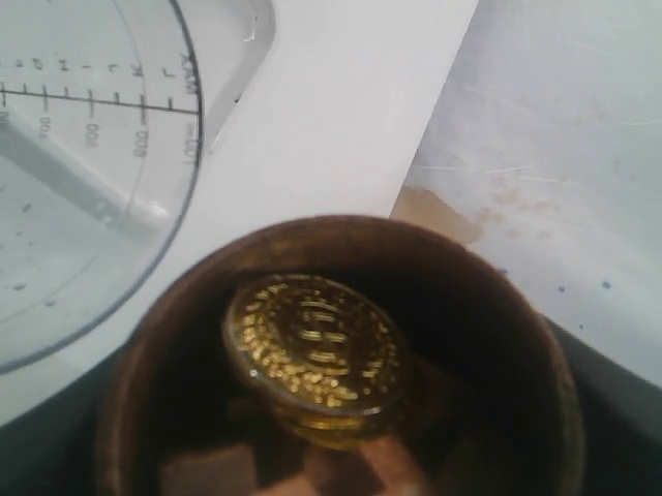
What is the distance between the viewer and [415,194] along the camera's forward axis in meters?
0.751

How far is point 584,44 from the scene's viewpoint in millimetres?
746

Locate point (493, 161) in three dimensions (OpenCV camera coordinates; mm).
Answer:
(233, -90, 726)

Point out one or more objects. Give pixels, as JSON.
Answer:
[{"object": "measuring cup", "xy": [83, 155]}]

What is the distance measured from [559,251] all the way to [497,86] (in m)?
0.284

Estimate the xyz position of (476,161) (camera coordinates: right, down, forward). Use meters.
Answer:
(0.211, -0.091, 0.736)

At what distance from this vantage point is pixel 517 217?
0.676 metres

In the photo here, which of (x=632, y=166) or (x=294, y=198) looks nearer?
(x=294, y=198)

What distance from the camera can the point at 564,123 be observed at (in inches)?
27.92

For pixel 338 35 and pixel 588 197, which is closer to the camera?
pixel 338 35

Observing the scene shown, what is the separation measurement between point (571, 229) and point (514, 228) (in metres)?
0.066

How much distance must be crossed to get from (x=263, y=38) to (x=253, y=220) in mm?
138

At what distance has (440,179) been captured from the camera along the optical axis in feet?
2.450

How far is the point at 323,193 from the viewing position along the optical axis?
1.657 ft

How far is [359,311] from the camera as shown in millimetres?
101

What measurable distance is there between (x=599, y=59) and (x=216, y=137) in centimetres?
61.7

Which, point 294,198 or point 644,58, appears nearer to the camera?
point 294,198

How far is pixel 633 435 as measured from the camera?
0.068 meters
